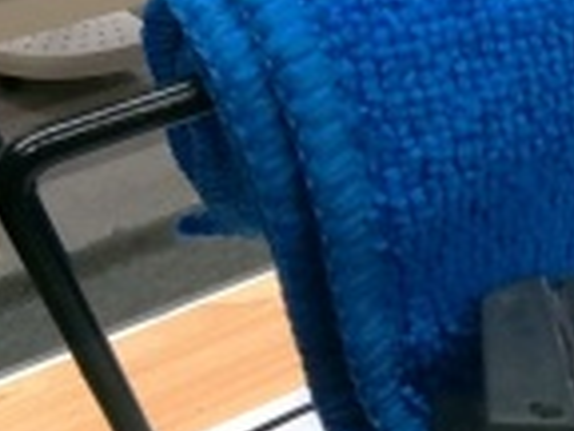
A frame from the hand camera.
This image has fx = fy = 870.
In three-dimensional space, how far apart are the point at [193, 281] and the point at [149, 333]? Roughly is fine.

That's roughly 0.90 m.

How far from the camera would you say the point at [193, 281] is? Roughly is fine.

It's roughly 1.36 m from the lens.

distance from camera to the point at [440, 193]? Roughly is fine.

The depth is 0.11 m.

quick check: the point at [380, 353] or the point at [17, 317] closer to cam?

The point at [380, 353] is nearer.

